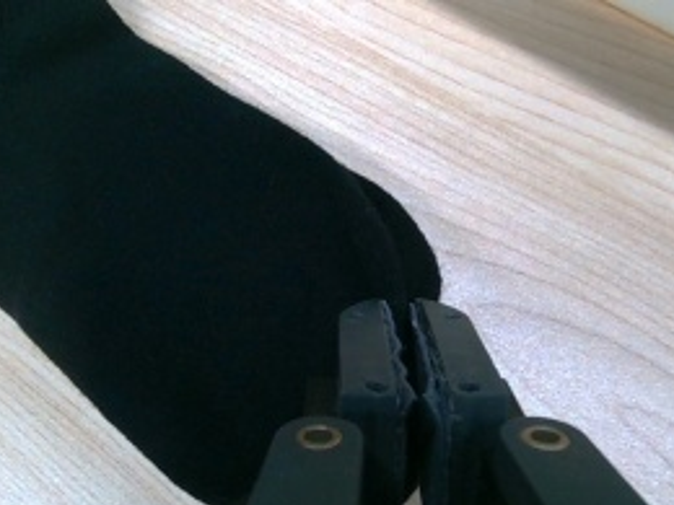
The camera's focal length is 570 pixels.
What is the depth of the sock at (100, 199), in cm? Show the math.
Real size: about 7.9 cm
Edge pixels: (11, 313), (198, 78)
Size in the image = sqrt((198 - 11)^2 + (313 - 78)^2) = 300 px
Depth = focal length * real size / size in the image = 570 * 7.9 / 300 = 15.0 cm
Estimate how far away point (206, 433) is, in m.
0.118
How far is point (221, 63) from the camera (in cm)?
16.1
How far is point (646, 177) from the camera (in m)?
0.136
